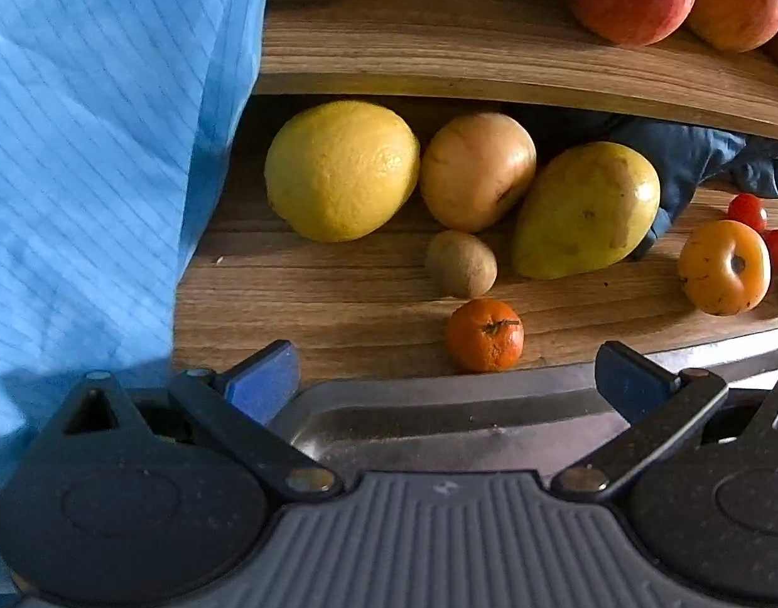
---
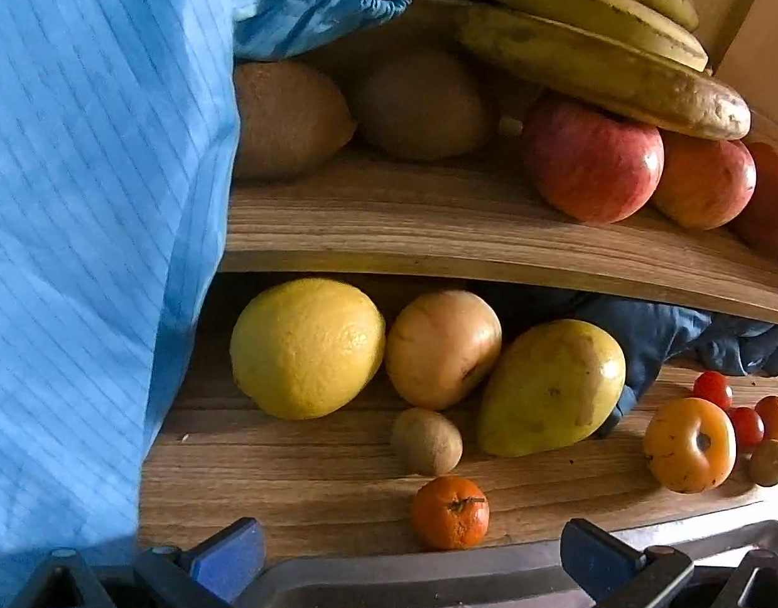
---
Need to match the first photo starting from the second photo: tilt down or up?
Down
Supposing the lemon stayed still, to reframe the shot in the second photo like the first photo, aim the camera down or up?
Down
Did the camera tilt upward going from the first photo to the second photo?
Yes
